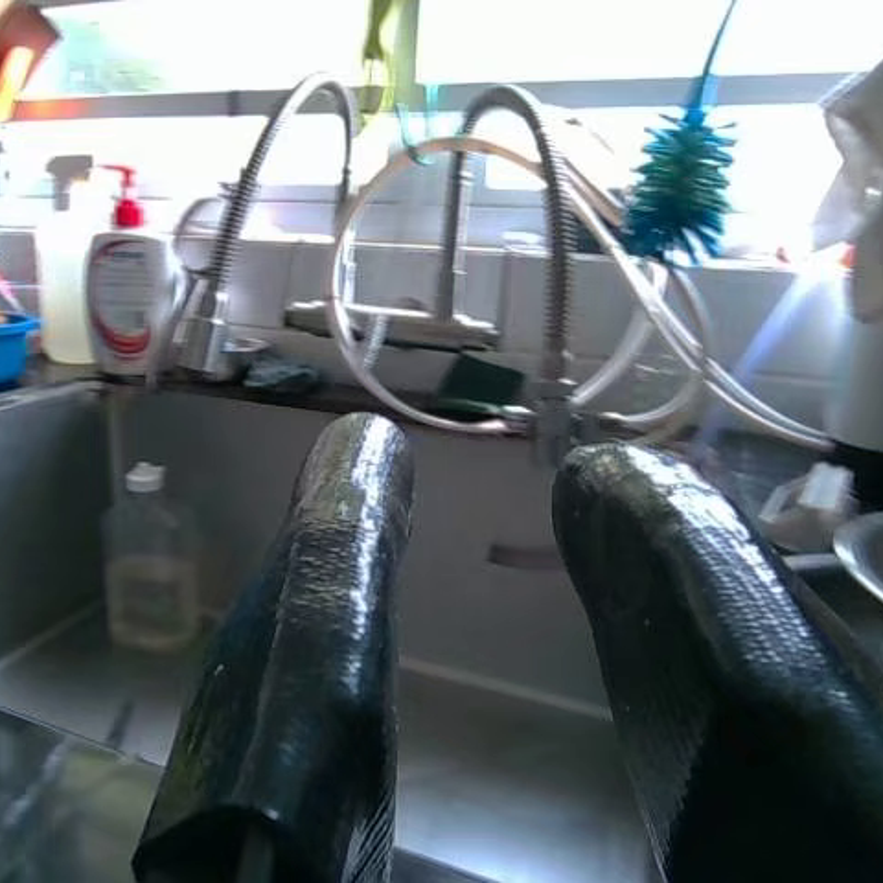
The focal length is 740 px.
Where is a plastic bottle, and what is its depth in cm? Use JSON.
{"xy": [151, 574], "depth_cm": 63.5}
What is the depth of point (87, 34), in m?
0.733
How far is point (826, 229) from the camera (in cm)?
49.7
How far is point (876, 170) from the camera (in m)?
0.418
